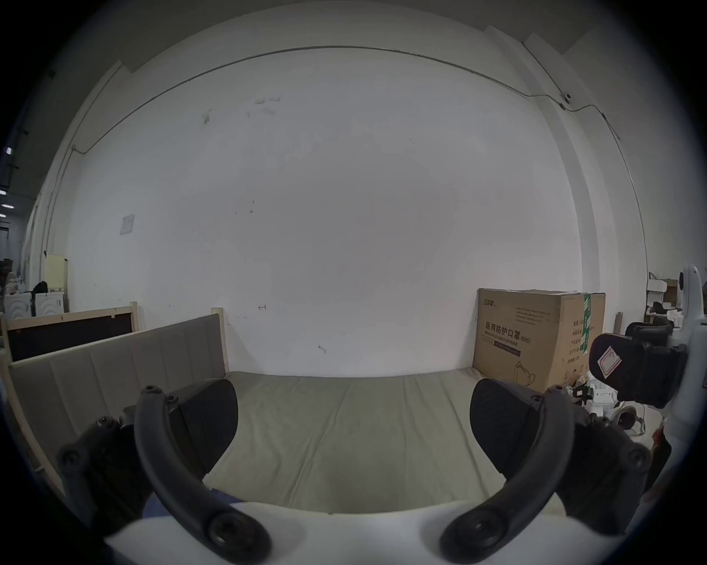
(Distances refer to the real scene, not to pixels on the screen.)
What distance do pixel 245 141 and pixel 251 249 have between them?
0.765 metres

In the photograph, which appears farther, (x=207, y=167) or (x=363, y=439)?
(x=207, y=167)

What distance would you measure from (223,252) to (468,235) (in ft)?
4.741

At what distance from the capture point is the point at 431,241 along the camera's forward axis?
110.3cm

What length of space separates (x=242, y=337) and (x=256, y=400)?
1.383 feet

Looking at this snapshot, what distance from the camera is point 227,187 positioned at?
105.6 cm

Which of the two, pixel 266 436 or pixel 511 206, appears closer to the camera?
pixel 266 436

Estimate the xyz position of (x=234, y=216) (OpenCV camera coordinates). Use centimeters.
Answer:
(-70.3, -39.7, 106.1)

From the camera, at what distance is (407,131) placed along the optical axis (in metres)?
1.086

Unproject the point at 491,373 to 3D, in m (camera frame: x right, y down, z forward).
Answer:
(0.763, 0.501, 0.934)

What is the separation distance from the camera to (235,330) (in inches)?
42.14

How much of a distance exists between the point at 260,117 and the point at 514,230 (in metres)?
1.913

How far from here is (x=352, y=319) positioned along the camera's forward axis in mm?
1097

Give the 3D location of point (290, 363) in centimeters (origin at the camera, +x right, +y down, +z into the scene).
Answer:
(-35.6, 45.2, 108.6)

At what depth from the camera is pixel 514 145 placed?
1112mm

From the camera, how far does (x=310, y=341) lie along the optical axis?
1.091 metres

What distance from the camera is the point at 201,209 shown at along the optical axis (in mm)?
1050

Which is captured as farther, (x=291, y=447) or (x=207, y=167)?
(x=207, y=167)

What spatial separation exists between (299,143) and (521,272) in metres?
1.671

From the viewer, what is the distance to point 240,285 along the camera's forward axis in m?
1.070

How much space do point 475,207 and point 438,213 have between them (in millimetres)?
285
